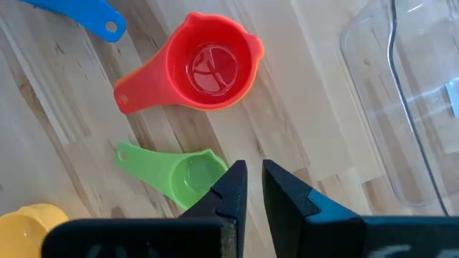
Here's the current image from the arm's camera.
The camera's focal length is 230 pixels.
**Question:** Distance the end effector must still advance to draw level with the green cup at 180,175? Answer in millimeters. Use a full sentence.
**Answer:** Only counting the approach direction, the green cup at 180,175 is forward of the fingertip plane by 126 mm.

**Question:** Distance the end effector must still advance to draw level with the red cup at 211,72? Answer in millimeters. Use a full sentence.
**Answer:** Only counting the approach direction, the red cup at 211,72 is forward of the fingertip plane by 163 mm.

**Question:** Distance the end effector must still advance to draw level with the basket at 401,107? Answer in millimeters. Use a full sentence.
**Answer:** Only counting the approach direction, the basket at 401,107 is forward of the fingertip plane by 159 mm.

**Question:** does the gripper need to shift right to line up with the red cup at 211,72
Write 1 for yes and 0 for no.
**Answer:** 0

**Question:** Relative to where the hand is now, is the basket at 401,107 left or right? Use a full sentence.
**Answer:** Relative to my fingers, the basket at 401,107 is on my right.

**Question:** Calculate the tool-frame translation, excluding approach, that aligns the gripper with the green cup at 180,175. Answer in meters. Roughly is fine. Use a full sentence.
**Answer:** The alignment correction needed for the green cup at 180,175 in gripper coordinates is 0.07 m to the left and 0.08 m down.

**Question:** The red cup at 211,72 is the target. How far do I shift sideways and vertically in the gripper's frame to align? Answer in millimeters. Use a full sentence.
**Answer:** To center the red cup at 211,72 on the tool axis, the gripper moves 34 mm to the left and 26 mm up.

